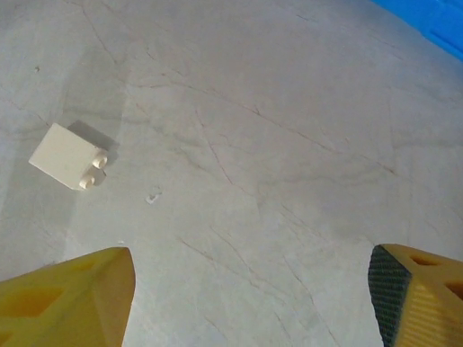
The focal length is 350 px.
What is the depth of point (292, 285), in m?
0.220
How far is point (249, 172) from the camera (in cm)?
23.8
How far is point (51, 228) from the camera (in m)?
0.239
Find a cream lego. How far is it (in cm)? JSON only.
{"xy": [69, 156], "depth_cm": 23.4}
